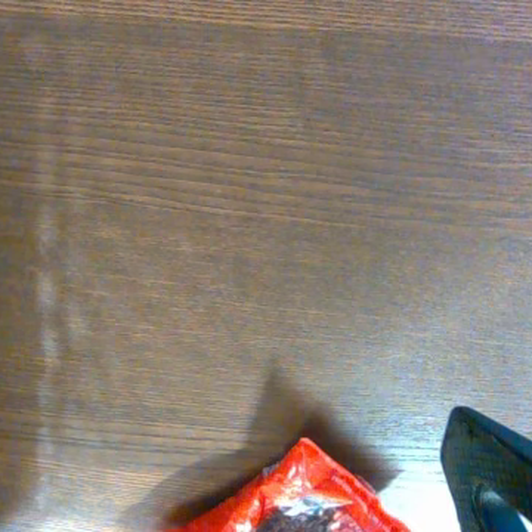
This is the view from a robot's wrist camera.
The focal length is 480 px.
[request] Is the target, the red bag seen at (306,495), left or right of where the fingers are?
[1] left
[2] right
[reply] [2]
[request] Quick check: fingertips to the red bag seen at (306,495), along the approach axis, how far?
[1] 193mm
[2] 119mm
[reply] [2]
